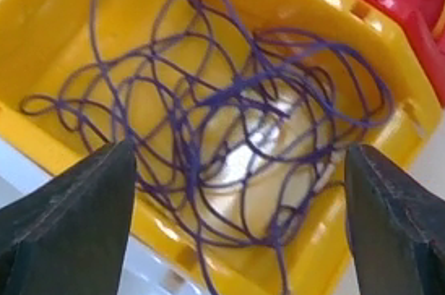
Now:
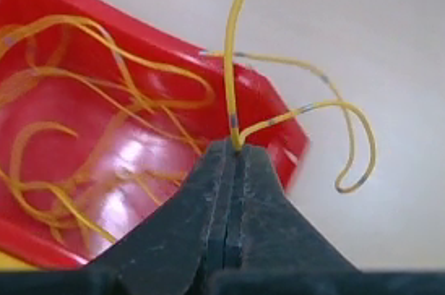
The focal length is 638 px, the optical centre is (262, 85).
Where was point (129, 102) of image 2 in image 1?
out of view
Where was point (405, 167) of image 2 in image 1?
out of view
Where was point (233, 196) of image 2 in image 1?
on the gripper
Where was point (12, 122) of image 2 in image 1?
out of view
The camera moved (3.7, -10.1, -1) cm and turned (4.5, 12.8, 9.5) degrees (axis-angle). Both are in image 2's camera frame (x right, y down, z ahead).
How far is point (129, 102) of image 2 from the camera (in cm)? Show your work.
In image 1: out of view, so can't triangulate
Estimated depth ~ 36.5 cm
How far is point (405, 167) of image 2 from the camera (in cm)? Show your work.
In image 1: out of view, so can't triangulate
Estimated depth ~ 39.9 cm
